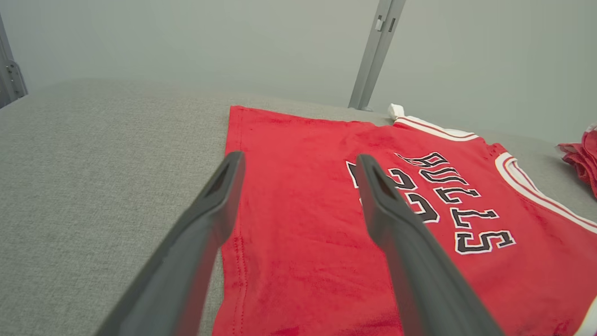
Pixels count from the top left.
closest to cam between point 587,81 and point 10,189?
point 10,189
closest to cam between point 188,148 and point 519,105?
point 188,148
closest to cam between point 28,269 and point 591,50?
point 28,269
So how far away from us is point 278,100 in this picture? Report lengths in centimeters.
46.6
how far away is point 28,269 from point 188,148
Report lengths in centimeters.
16.4
